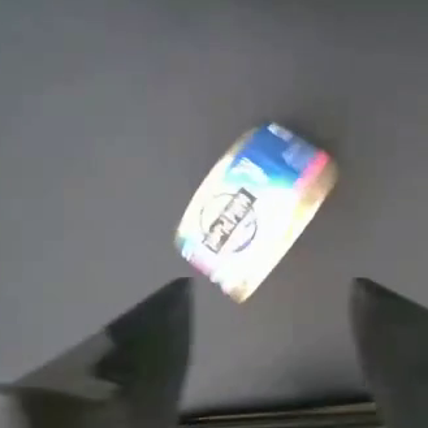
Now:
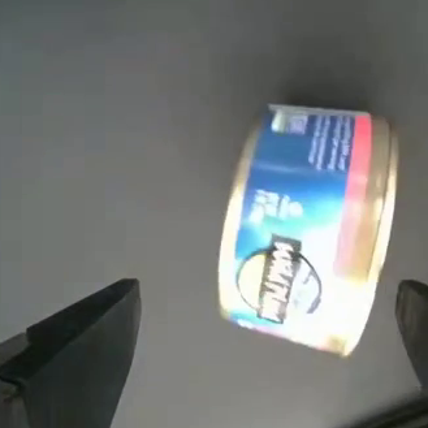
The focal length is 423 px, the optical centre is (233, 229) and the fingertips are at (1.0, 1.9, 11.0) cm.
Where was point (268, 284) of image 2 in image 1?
[223, 218]
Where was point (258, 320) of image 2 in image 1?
[200, 246]
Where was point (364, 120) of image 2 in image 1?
[324, 155]
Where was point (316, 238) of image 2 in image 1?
[268, 201]
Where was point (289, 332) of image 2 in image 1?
[215, 265]
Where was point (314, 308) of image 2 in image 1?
[242, 248]
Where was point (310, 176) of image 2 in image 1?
[278, 165]
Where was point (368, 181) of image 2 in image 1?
[309, 191]
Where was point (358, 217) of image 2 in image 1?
[294, 203]
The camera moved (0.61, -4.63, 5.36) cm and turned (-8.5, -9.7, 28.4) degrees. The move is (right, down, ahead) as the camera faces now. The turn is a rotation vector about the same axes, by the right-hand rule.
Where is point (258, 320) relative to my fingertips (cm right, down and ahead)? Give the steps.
In image 1: (200, 246)
Lens distortion: small
Corrected for the turn = (200, 246) rotated by (8.5, 9.7, -28.4) degrees = (266, 182)
Parallax in y = 182 - 320 = -138 px
Pixels from centre = 182 - 229 = -47 px
Depth = (focal length × move down - pixels from centre × move ahead) / parallax = (423 × (-4.63) - (-47) × 5.36) / (-138) = (-1958.49 - (-251.92)) / (-138) = -1706.57 / (-138) = 12.4 cm
Right of the camera = (x - centre x) × depth / focal length = (258 - 233) × 12.4 / 423 = 0.7 cm
Down from the camera = (y - centre y) × depth / focal length = (320 - 229) × 12.4 / 423 = 2.7 cm
Offset = (right, down, depth) - fingertips = (0.7, 2.7, 12.4) - (1.0, 1.9, 11.0) = (-0.3, 0.8, 1.4) cm
Between the fingers? maybe
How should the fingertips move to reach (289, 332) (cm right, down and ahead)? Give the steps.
In image 1: (215, 265)
Lens distortion: small
Corrected for the turn = (215, 265) rotated by (8.5, 9.7, -28.4) degrees = (288, 191)
Parallax in y = 191 - 332 = -141 px
Pixels from centre = 191 - 229 = -38 px
Depth = (focal length × move down - pixels from centre × move ahead) / parallax = (423 × (-4.63) - (-38) × 5.36) / (-141) = (-1958.49 - (-203.68)) / (-141) = -1754.81 / (-141) = 12.4 cm
Right of the camera = (x - centre x) × depth / focal length = (289 - 233) × 12.4 / 423 = 1.6 cm
Down from the camera = (y - centre y) × depth / focal length = (332 - 229) × 12.4 / 423 = 3.0 cm
Offset = (right, down, depth) - fingertips = (1.6, 3.0, 12.4) - (1.0, 1.9, 11.0) = (0.6, 1.1, 1.4) cm
Between the fingers? maybe
